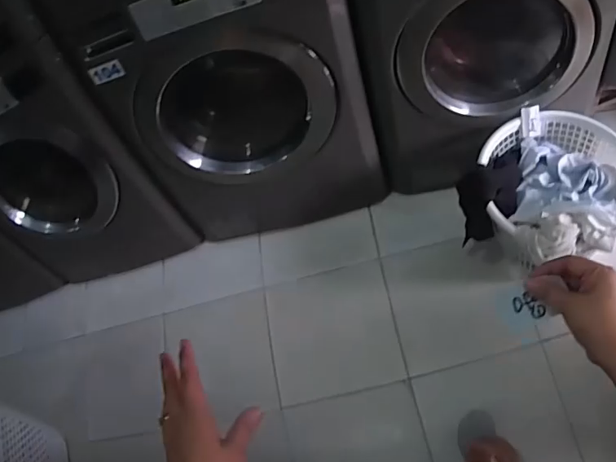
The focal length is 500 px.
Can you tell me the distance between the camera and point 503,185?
126.0cm

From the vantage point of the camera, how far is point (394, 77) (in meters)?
1.25

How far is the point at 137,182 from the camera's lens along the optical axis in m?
1.54

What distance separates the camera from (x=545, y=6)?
4.173 feet

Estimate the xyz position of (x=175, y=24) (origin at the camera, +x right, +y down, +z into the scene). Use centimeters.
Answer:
(-33.2, -44.6, 104.4)

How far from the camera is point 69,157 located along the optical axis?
1421 mm

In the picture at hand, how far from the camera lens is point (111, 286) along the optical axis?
6.880 feet

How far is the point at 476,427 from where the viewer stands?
130.5cm

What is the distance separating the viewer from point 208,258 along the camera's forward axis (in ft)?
6.27

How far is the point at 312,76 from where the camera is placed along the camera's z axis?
1.25m
